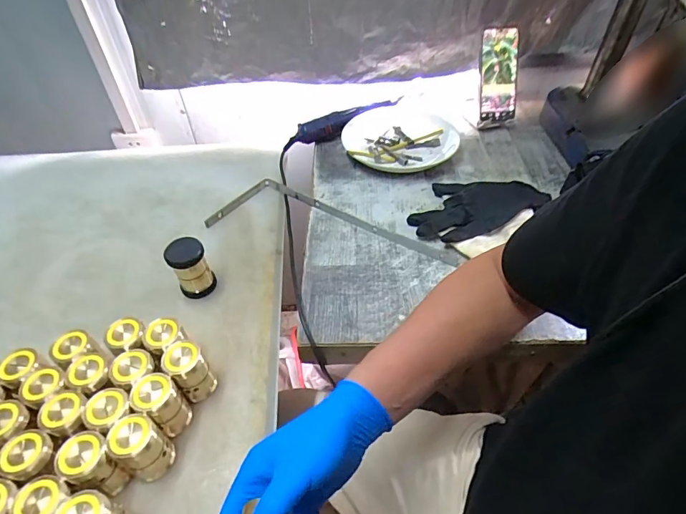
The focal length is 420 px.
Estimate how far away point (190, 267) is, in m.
0.499
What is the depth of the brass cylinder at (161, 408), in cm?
40.6
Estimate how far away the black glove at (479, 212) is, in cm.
61.7
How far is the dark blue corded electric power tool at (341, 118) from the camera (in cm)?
77.7
